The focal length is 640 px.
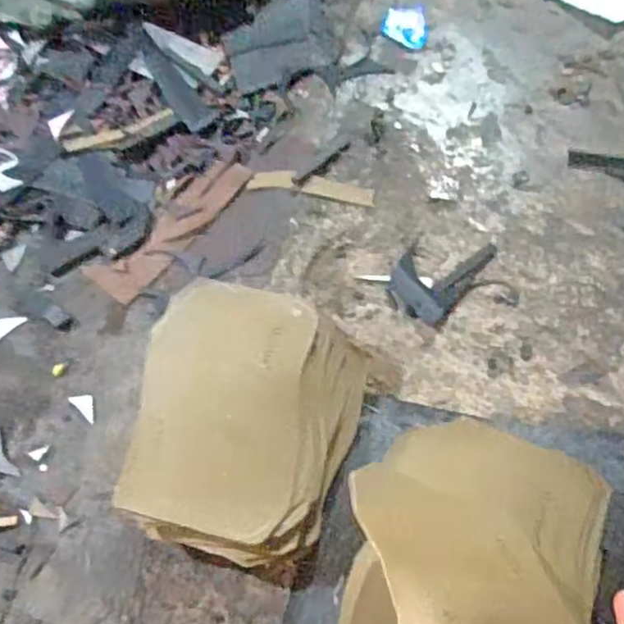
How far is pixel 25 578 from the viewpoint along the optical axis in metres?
0.675

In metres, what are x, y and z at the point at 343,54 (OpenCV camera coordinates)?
(0.050, -0.389, 0.998)

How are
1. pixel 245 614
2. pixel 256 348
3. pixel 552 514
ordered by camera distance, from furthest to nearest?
pixel 256 348
pixel 245 614
pixel 552 514

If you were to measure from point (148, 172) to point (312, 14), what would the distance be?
381mm

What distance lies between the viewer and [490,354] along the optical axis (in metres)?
0.708

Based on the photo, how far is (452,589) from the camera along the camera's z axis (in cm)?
47.0

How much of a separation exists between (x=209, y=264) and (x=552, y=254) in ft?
1.409

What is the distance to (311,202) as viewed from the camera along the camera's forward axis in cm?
82.9

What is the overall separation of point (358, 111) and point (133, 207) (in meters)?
0.345

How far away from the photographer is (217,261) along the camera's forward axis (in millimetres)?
833

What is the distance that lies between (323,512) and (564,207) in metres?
0.495

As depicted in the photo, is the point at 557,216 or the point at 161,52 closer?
the point at 557,216

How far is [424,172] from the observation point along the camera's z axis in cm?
85.8

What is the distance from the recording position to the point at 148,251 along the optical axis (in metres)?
0.893

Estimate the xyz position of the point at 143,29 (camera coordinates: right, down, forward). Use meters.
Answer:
(-0.262, -0.441, 1.066)

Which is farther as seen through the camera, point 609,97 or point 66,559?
point 609,97

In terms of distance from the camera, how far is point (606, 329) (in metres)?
0.706

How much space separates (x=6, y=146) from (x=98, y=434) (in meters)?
0.478

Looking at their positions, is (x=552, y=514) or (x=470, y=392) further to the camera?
(x=470, y=392)

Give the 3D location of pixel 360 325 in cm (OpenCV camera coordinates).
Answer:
(5.8, 1.7, 74.9)

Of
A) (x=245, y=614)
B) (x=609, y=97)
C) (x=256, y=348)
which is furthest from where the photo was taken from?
(x=609, y=97)

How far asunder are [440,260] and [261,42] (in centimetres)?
50.8

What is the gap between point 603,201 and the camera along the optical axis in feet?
2.624
